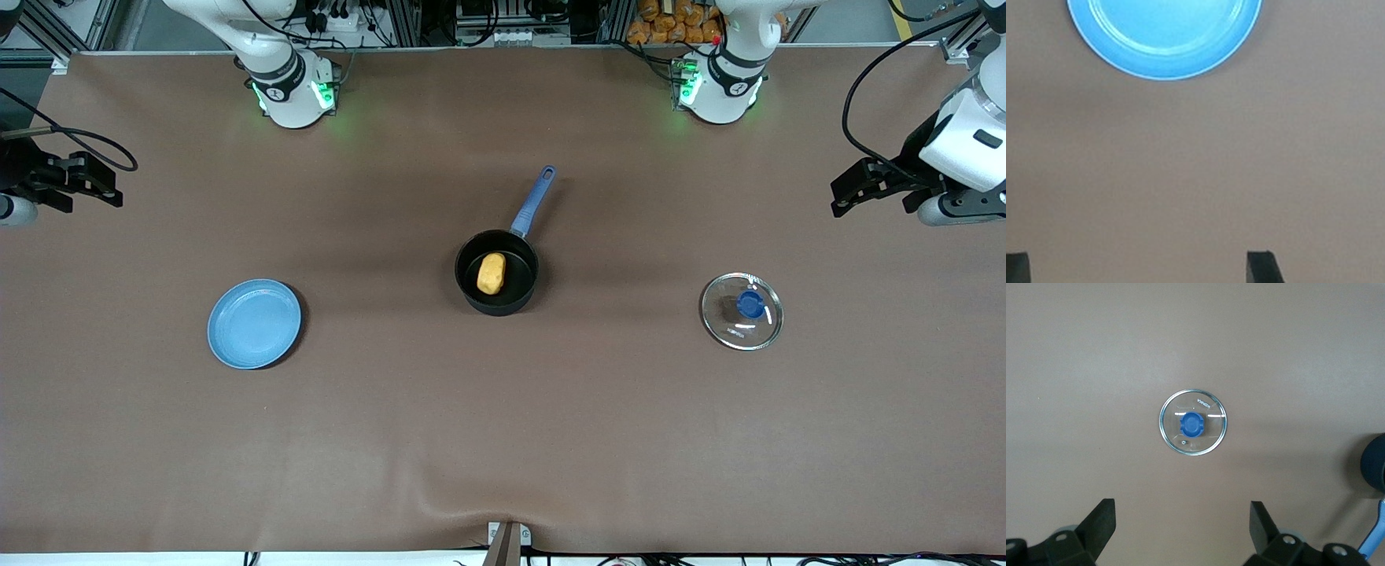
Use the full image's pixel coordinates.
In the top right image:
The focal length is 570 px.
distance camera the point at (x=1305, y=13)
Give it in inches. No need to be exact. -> About 23 inches
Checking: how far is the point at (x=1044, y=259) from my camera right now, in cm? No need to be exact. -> About 68 centimeters
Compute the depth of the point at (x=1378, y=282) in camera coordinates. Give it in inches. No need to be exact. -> About 27 inches
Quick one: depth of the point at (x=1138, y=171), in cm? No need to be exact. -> About 64 centimeters
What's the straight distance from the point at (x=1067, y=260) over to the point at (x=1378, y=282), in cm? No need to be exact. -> About 37 centimeters
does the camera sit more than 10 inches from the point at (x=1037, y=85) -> Yes
